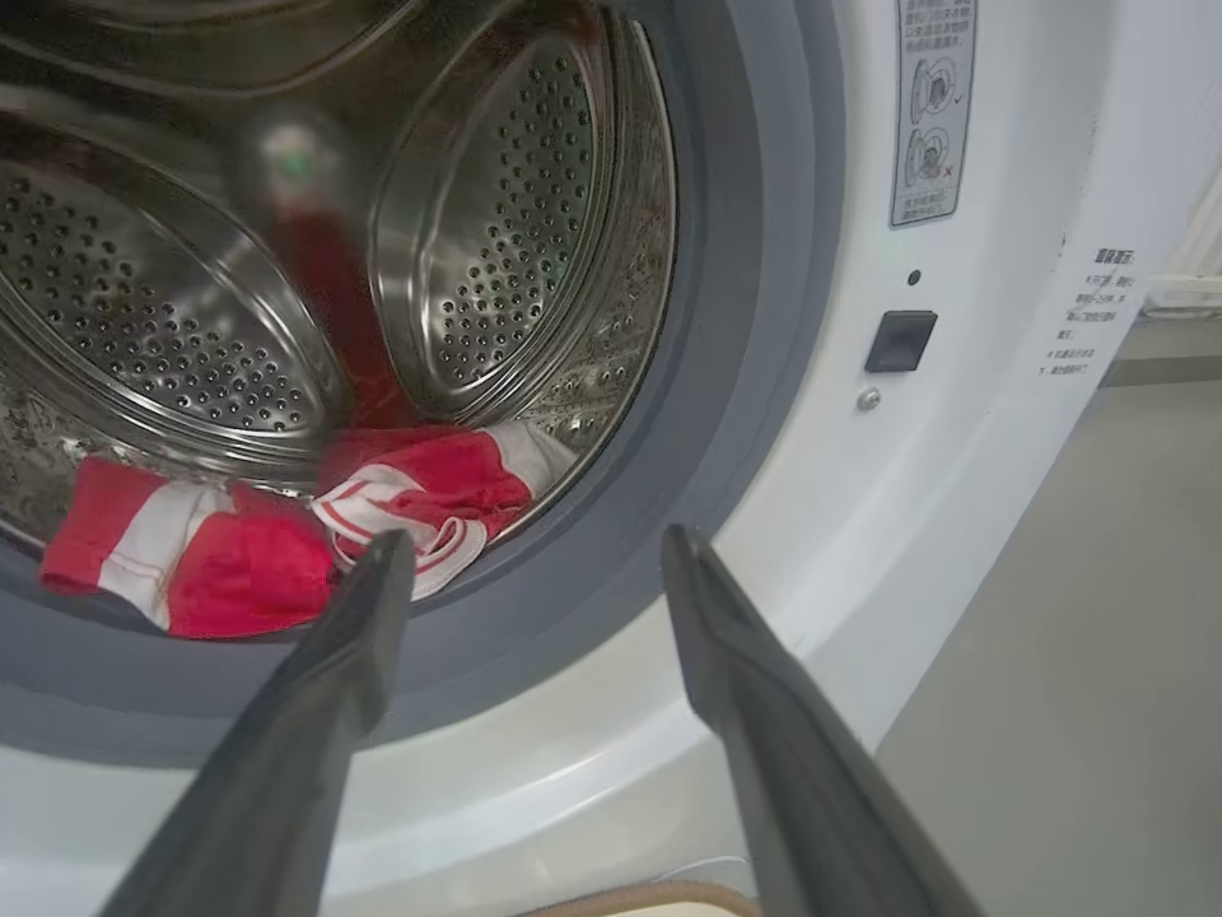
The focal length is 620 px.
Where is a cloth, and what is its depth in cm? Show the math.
Pixel: (222, 558)
Endpoints: (44, 559), (524, 511)
Size in pixels = √((524 − 44)² + (559 − 511)²) = 482 px
Actual size ≈ 19.6 cm
Depth = focal length × actual size / size in pixels = 620 × 19.6 / 482 = 25.2 cm
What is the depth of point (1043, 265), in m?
0.195
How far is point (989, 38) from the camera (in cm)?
16.4
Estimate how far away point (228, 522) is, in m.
0.273
